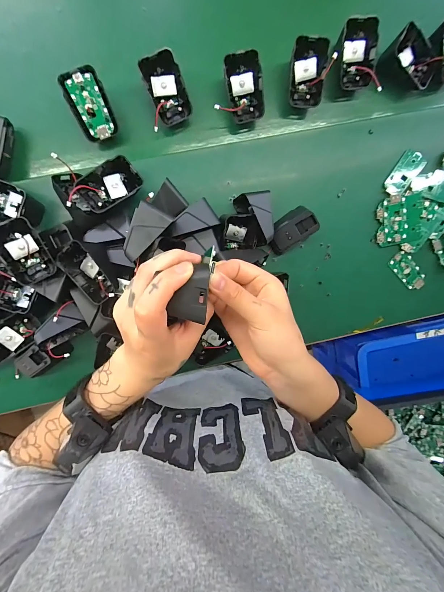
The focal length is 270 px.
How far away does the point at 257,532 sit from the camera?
6.97 inches

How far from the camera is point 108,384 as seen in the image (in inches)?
10.78

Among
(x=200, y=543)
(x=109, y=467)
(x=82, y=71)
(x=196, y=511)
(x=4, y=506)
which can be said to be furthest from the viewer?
(x=82, y=71)

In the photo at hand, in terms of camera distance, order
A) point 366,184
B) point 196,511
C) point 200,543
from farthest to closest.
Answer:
point 366,184, point 196,511, point 200,543

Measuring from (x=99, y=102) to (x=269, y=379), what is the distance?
1.200 feet

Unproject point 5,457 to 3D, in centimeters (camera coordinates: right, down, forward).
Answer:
(-23.2, 17.3, 29.1)

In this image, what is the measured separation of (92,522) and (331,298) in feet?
1.20

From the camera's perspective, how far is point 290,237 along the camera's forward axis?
35.5 cm

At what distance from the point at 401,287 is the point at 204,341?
30.8 cm

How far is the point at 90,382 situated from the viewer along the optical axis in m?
0.29

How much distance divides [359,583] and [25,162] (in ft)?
1.67

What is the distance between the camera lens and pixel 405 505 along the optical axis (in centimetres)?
21.8

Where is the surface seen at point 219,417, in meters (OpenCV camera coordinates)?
(-0.003, 0.121, 0.271)

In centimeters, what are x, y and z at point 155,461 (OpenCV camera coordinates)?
(-5.4, 13.5, 22.1)

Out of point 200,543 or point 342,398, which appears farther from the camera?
point 342,398

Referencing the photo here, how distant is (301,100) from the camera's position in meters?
0.35

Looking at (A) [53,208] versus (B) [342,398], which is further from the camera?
(A) [53,208]

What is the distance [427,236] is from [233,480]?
409mm

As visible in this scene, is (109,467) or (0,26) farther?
(0,26)

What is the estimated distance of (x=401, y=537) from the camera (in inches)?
7.30

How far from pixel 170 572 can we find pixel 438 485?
23.5cm

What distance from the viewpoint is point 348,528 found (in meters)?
0.18

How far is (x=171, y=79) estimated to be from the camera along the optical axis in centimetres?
32.9
